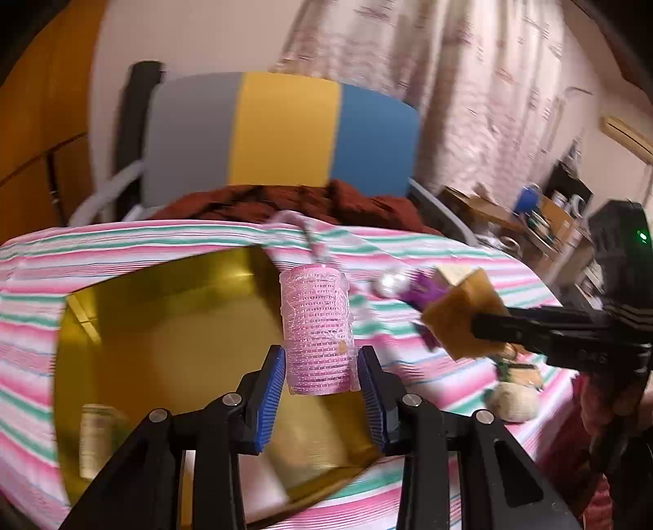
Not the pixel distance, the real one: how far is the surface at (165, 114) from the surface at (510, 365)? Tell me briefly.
Looks like 48.5 inches.
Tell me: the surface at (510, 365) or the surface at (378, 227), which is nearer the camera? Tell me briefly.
The surface at (510, 365) is closer.
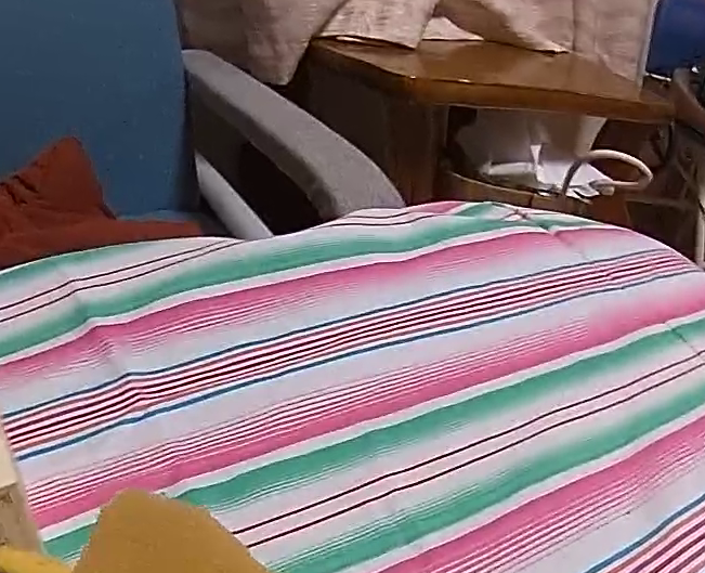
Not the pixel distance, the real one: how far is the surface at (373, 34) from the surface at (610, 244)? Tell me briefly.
Looks like 21.0 inches.
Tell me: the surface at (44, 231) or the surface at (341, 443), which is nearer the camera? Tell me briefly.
The surface at (341, 443) is closer.
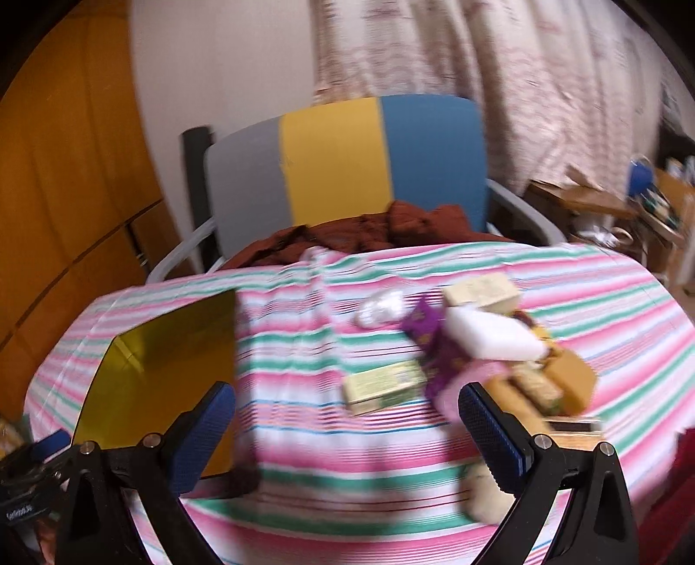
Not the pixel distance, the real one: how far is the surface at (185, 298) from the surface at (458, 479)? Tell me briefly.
Looks like 22.1 inches.
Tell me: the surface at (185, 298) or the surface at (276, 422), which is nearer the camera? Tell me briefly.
The surface at (276, 422) is closer.
